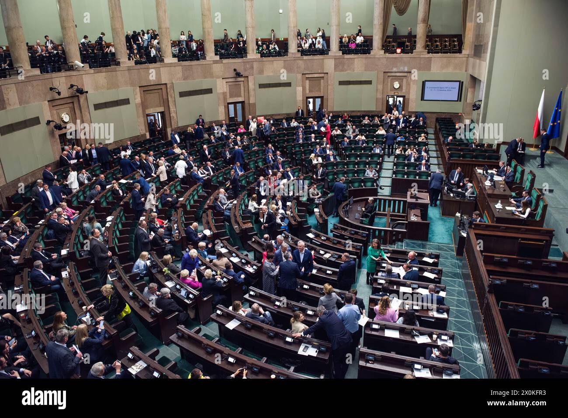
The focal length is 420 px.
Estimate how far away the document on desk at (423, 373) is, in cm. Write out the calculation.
Endpoints: (413, 374), (431, 374)
True size ≈ 25.3 cm
Size in pixels = 431 - 413 = 18 px
Distance from the camera = focal length * true size / size in pixels = 420 * 25.3 / 18 = 590.3 cm
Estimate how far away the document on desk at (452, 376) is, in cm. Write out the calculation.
Endpoints: (442, 376), (460, 376)
True size ≈ 25.0 cm
Size in pixels = 460 - 442 = 18 px
Distance from the camera = focal length * true size / size in pixels = 420 * 25.0 / 18 = 583.3 cm
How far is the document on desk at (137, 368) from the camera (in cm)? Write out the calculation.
Endpoints: (130, 372), (144, 362)
True size ≈ 23.9 cm
Size in pixels = sqrt((144 - 130)^2 + (372 - 362)^2) = 17 px
Distance from the camera = focal length * true size / size in pixels = 420 * 23.9 / 17 = 590.5 cm
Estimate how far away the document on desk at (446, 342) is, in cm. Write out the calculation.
Endpoints: (437, 339), (452, 342)
True size ≈ 25.4 cm
Size in pixels = sqrt((452 - 437)^2 + (342 - 339)^2) = 15 px
Distance from the camera = focal length * true size / size in pixels = 420 * 25.4 / 15 = 711.2 cm
